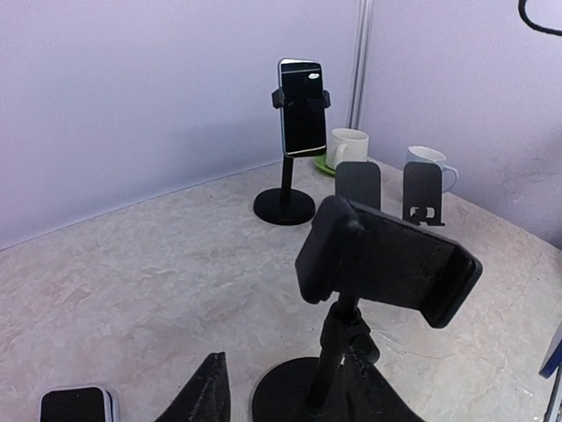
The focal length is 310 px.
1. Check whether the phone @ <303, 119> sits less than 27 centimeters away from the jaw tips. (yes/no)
no
